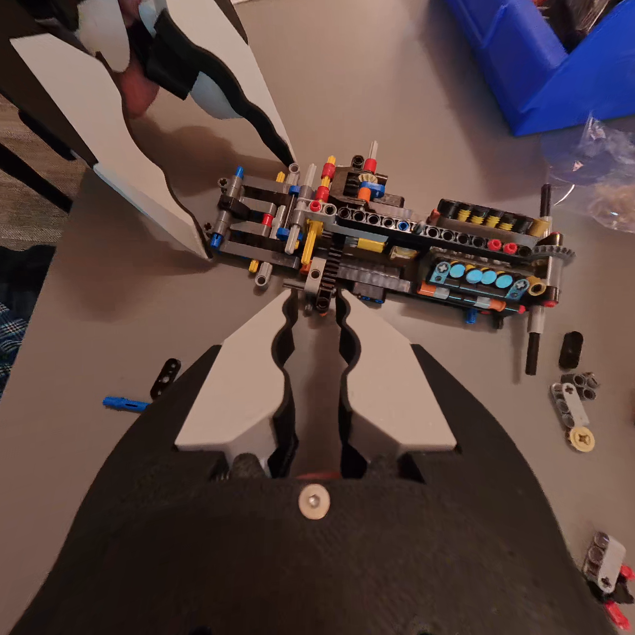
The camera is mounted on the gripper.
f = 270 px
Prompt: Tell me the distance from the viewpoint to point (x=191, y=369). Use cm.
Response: Estimated at 8.3cm.

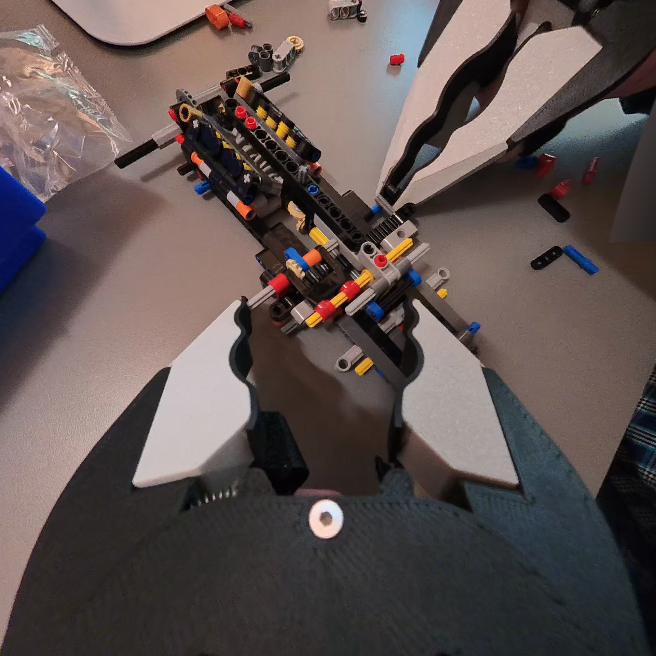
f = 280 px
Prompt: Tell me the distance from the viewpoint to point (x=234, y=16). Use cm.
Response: Estimated at 19.5cm.

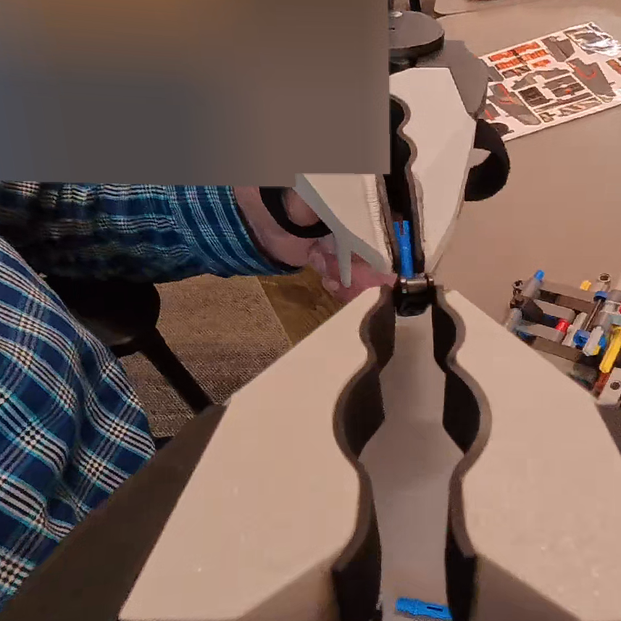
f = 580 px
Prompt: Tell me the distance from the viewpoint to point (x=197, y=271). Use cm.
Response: Estimated at 37.4cm.

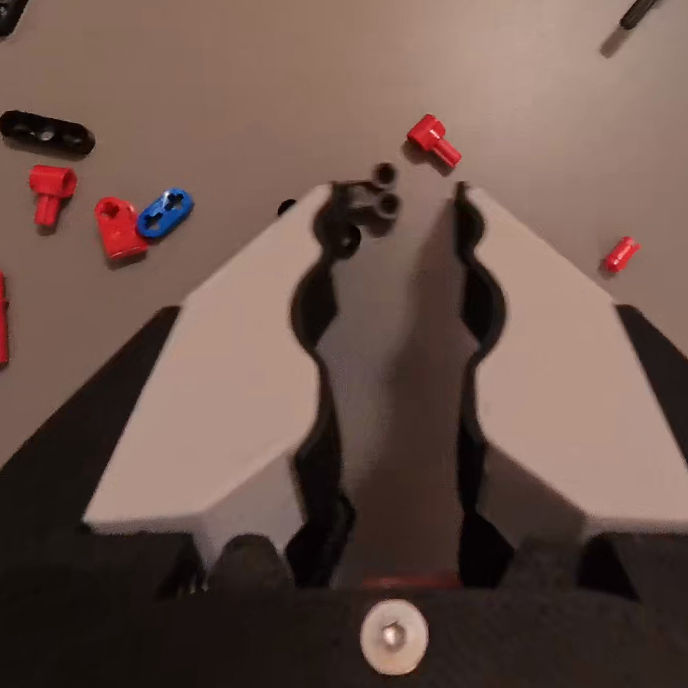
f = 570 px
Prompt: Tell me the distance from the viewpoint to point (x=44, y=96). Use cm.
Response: Estimated at 15.4cm.

